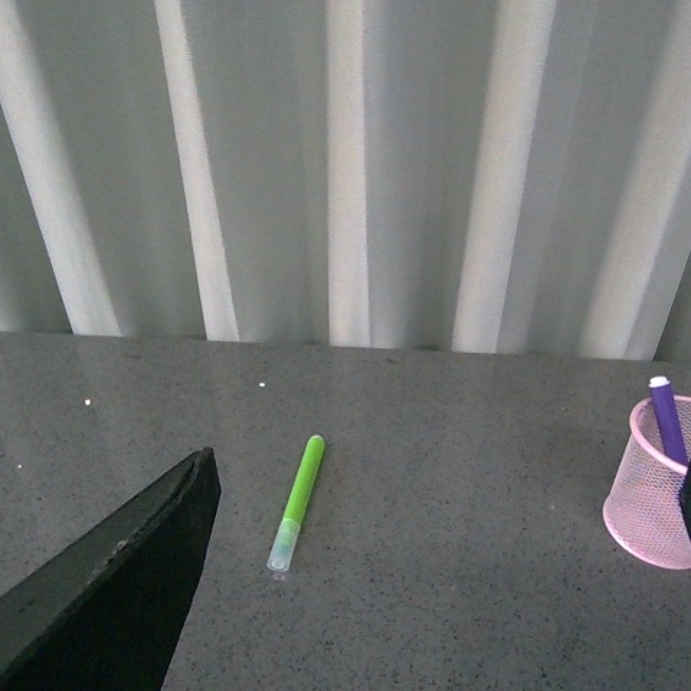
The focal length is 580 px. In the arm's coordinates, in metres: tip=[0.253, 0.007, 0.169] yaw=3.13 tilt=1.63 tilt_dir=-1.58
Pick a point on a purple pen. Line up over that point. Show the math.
Purple pen: at (667, 418)
Going straight down, the gripper lands: below the picture
Gap right in the picture ~ 0.197 m
Gap up in the picture ~ 0.270 m
Picture right, in the arm's axes = (cos(yaw), sin(yaw)) = (cos(3.13), sin(3.13)) = (-1.000, 0.012)
Picture up, in the arm's axes = (-sin(yaw), cos(yaw)) = (-0.012, -1.000)
Move = gap right * picture right + gap up * picture up = 0.197 * (-1.000, 0.012) + 0.270 * (-0.012, -1.000) = (-0.200, -0.268) m
Target = tip + move = (0.253, 0.007) + (-0.200, -0.268) = (0.053, -0.261) m
Distance to move = sqrt((-0.200)**2 + (-0.268)**2) = 0.334 m
Lined up already (within 0.02 m)? 0.334 >= 0.02, so no
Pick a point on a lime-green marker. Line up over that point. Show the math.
Lime-green marker: at (300, 498)
Going straight down, the gripper lands: below the picture
Gap right in the picture ~ -0.073 m
Gap up in the picture ~ 0.265 m
Picture right, in the arm's axes = (cos(yaw), sin(yaw)) = (cos(3.13), sin(3.13)) = (-1.000, 0.012)
Picture up, in the arm's axes = (-sin(yaw), cos(yaw)) = (-0.012, -1.000)
Move = gap right * picture right + gap up * picture up = -0.073 * (-1.000, 0.012) + 0.265 * (-0.012, -1.000) = (0.070, -0.266) m
Target = tip + move = (0.253, 0.007) + (0.070, -0.266) = (0.323, -0.259) m
Distance to move = sqrt(0.070**2 + (-0.266)**2) = 0.275 m
Lined up already (within 0.02 m)? 0.275 >= 0.02, so no
